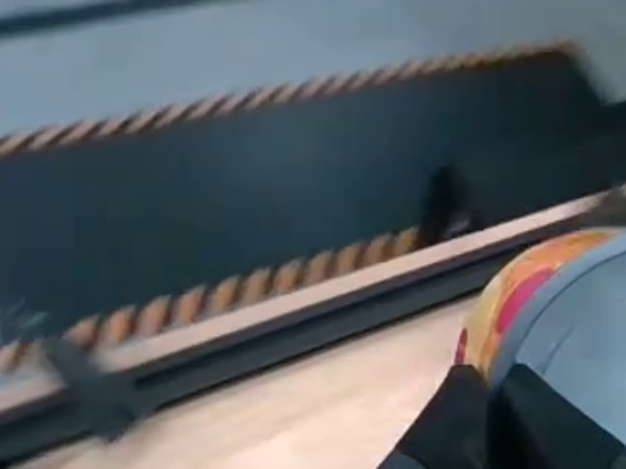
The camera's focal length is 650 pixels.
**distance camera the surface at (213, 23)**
About 160.5 cm.

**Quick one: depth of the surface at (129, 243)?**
About 109.1 cm.

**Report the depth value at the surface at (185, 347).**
About 31.3 cm.

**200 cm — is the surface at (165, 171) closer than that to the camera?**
Yes.

